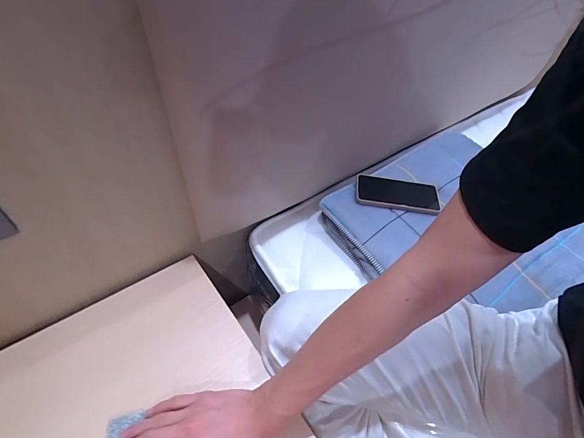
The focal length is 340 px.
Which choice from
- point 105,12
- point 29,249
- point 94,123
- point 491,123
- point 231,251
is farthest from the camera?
point 491,123

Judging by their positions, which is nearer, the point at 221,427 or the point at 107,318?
the point at 221,427

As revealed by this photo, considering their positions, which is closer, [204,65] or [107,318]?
[204,65]

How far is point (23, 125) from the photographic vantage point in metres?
0.357

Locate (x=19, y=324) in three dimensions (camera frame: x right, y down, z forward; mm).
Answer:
(-382, 148, 500)

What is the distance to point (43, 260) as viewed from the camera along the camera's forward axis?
0.463 m

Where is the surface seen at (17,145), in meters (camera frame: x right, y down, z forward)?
(-0.277, -0.075, 0.361)

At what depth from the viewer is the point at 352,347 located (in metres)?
0.334

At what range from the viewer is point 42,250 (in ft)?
1.480

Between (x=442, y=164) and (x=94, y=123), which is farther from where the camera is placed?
(x=442, y=164)

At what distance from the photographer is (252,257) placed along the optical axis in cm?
64.9

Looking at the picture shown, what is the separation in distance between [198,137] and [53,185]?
0.175m

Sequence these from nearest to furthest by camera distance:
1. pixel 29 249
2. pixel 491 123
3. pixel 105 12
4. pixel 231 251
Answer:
pixel 105 12, pixel 29 249, pixel 231 251, pixel 491 123

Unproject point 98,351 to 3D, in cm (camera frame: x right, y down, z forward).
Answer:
(-28.9, 19.9, 52.7)

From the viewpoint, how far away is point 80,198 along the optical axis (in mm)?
430

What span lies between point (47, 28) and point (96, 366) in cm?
44.7

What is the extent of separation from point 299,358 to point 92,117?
0.360 m

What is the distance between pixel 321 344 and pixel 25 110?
386 mm

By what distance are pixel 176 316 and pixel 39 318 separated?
0.609 feet

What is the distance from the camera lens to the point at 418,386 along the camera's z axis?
16.85 inches

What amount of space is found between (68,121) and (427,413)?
54.9 cm

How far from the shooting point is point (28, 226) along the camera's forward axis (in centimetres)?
41.9

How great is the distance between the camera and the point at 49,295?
502 mm
